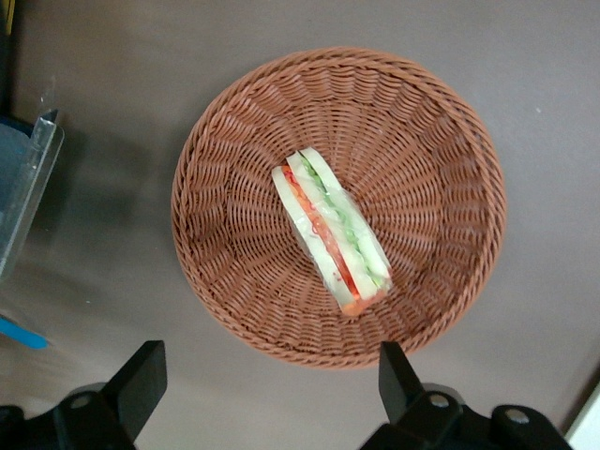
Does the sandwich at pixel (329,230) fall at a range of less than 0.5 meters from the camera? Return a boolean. true
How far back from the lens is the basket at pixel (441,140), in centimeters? I'd say 31.6 centimeters.
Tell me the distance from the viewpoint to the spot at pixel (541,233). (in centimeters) Close to 36.7 centimeters.
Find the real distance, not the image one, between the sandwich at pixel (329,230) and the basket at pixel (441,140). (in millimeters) Around 131 millimeters, point to point.
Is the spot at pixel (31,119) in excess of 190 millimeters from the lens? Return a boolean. true
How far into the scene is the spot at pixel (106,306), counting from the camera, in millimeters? It's 422 millimeters away.
